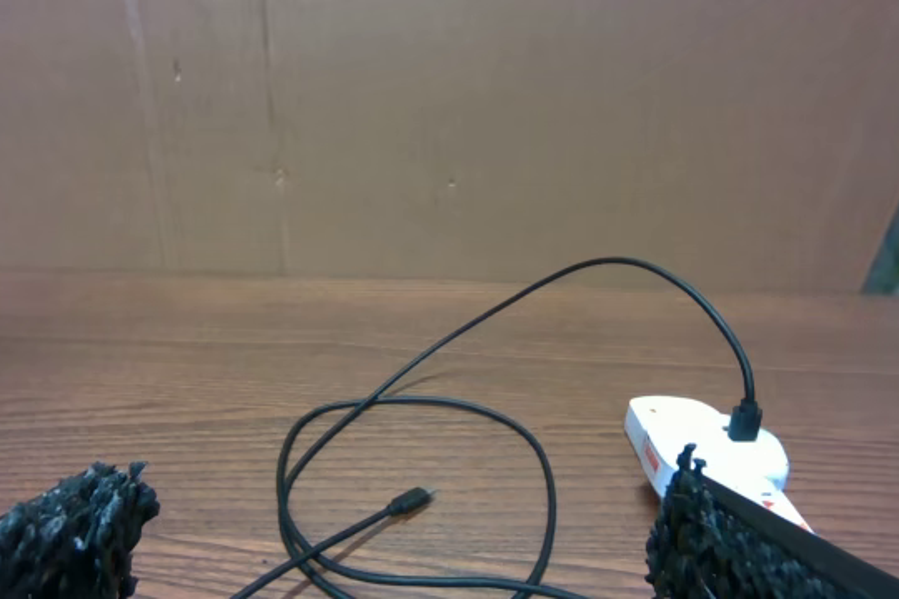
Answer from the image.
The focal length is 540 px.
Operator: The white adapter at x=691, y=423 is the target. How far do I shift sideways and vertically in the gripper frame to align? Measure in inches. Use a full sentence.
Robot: In the gripper frame, pointing the fingers straight at the white adapter at x=691, y=423 calls for a shift of 6.7 in to the right and 5.1 in down.
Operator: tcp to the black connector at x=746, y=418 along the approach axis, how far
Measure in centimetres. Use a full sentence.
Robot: Counting only the direction the gripper points, the black connector at x=746, y=418 is ahead of the jaw tips by 16.5 cm.
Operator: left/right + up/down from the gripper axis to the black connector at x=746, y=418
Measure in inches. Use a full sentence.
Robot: To center the black connector at x=746, y=418 on the tool axis, the gripper moves 7.2 in to the right and 4.2 in down.
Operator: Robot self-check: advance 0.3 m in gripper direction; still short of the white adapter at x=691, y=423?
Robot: no
